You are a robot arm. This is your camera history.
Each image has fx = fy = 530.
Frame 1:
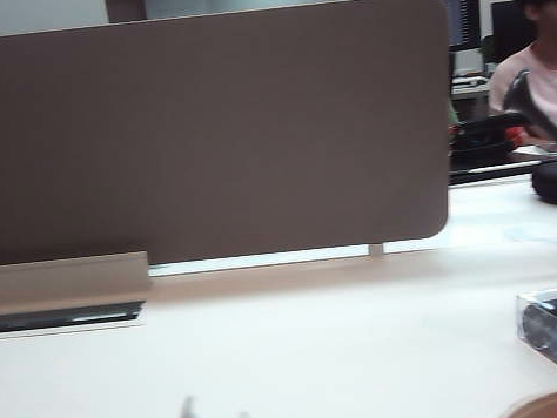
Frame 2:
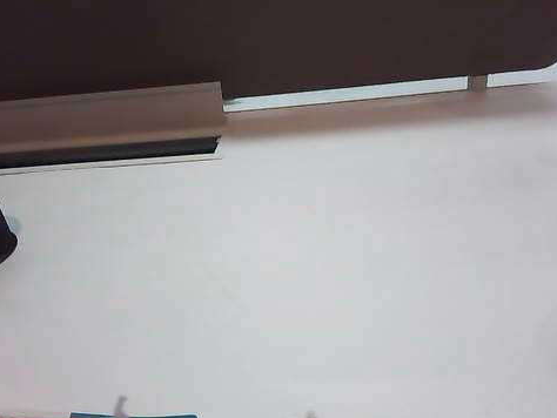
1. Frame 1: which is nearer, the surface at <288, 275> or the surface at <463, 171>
the surface at <288, 275>
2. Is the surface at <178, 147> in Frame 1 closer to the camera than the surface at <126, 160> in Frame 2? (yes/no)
no
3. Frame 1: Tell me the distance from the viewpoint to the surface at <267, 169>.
0.721 m
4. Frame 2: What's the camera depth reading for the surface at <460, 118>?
0.615 m
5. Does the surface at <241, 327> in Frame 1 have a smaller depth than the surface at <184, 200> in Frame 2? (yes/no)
no
